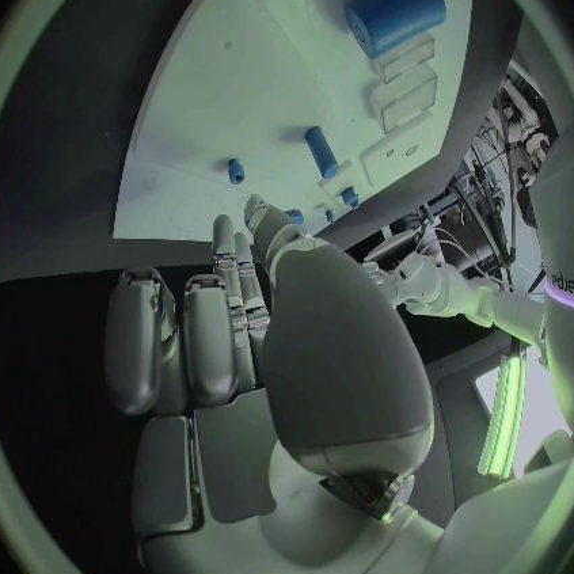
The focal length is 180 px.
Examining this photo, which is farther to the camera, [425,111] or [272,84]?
[425,111]

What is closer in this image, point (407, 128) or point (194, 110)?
point (194, 110)

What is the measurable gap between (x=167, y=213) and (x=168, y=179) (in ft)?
0.163

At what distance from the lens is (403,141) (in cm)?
19.0

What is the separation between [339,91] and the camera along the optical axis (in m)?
0.117

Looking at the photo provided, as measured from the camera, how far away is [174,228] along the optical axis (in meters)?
0.202

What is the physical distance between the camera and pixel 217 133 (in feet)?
0.388

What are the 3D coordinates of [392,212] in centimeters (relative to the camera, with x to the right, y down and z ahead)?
(35.5, -19.8, 53.2)

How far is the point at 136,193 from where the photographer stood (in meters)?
0.126

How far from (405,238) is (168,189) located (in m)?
1.777

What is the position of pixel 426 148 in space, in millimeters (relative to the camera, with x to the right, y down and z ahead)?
(246, -192, 228)

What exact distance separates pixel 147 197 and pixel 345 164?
23.6 centimetres

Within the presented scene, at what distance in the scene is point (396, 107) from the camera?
12.1 centimetres

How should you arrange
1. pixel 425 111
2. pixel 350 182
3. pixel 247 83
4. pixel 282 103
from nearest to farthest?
pixel 247 83 < pixel 282 103 < pixel 425 111 < pixel 350 182

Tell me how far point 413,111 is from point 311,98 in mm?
116

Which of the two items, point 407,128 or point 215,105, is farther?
point 407,128

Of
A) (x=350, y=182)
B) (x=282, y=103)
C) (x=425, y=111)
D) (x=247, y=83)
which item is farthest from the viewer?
(x=350, y=182)

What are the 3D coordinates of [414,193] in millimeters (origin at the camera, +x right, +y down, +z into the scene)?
(377, -218, 433)

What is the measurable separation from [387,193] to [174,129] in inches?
16.75

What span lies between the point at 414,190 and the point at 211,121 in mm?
530

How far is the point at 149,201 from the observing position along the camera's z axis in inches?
5.66

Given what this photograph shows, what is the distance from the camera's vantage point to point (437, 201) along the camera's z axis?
1.000 metres

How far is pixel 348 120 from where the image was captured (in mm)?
150
